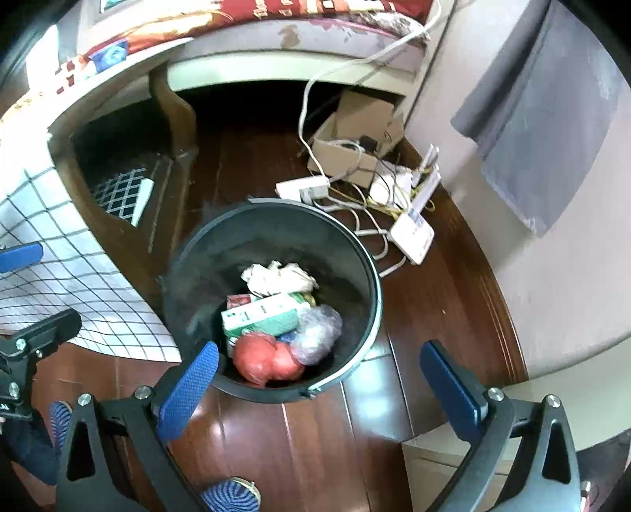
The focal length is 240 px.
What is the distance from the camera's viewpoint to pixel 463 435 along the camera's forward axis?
0.060m

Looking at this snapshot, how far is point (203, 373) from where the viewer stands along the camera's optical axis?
0.302 ft

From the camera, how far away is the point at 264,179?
0.680m

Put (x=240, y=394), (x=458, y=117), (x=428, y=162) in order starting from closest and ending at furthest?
(x=240, y=394), (x=458, y=117), (x=428, y=162)

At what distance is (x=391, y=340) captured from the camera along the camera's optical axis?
49.1 cm

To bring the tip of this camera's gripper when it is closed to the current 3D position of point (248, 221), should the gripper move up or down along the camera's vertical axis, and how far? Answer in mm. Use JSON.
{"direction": "up", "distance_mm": 105}

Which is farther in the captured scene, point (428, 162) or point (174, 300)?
point (428, 162)

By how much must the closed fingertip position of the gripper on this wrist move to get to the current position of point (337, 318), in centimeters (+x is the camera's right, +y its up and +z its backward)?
(2.7, -3.1, -21.3)

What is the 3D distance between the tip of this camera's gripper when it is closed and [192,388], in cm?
7.2

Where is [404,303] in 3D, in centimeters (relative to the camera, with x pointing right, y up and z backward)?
(20.3, -7.6, -53.8)

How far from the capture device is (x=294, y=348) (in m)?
0.320

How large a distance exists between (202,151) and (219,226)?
2.096ft

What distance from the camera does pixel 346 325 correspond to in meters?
0.328

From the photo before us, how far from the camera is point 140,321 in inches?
13.02

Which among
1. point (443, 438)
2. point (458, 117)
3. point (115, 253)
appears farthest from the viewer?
point (458, 117)

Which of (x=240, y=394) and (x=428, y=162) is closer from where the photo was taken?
(x=240, y=394)

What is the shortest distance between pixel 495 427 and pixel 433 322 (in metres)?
0.532

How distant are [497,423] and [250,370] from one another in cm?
28.2

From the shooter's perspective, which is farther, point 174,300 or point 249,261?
point 249,261

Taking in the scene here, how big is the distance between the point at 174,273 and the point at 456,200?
2.446ft

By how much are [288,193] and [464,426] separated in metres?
0.599

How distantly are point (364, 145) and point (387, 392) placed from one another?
76.8 cm

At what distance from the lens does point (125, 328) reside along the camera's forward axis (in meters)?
0.337

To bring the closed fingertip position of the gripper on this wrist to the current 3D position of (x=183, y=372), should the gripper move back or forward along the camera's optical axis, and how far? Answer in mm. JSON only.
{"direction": "back", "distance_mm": 52}

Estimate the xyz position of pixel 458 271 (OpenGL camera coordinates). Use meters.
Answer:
(0.400, 0.001, -0.608)

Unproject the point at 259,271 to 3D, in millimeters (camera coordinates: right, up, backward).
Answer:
(-97, 0, -397)

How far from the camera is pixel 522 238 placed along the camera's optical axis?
42.4 centimetres
